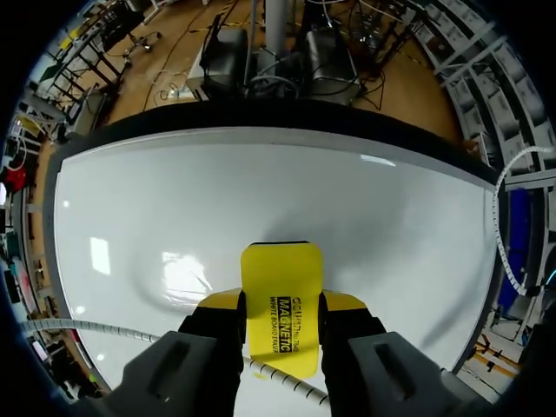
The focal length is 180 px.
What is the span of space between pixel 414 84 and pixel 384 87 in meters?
0.450

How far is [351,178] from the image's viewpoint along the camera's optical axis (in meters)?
0.154

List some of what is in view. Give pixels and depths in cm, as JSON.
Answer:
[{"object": "yellow eraser", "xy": [280, 269], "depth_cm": 9.6}]

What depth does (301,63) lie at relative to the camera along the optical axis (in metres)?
0.698

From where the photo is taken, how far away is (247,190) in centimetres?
14.9

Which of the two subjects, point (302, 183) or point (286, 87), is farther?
point (286, 87)

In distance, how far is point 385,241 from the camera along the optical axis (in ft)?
0.506

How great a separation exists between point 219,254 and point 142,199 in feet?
0.320

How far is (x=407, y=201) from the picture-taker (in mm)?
157

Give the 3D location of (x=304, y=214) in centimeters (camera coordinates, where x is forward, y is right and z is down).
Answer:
(15.1, 1.8, 0.1)

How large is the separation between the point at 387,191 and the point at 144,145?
252 millimetres

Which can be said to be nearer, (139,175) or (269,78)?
(139,175)

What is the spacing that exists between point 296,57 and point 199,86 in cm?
49.3

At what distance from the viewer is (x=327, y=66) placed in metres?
0.615

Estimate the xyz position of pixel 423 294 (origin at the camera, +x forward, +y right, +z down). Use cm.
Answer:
(15.6, 17.1, 9.9)

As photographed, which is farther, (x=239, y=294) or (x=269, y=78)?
(x=269, y=78)

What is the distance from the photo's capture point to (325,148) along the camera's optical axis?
15.3 cm

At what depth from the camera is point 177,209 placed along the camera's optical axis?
0.145 metres
